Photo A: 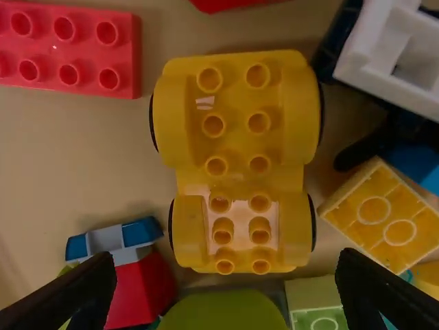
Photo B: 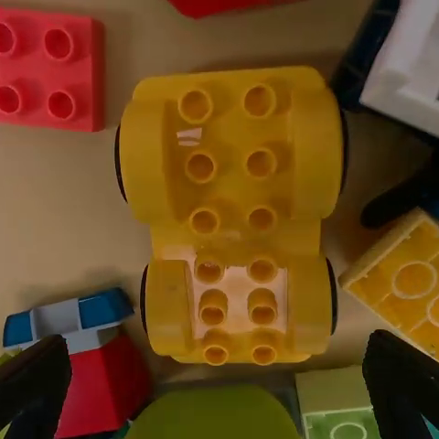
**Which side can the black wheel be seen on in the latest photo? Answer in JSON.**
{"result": "left"}

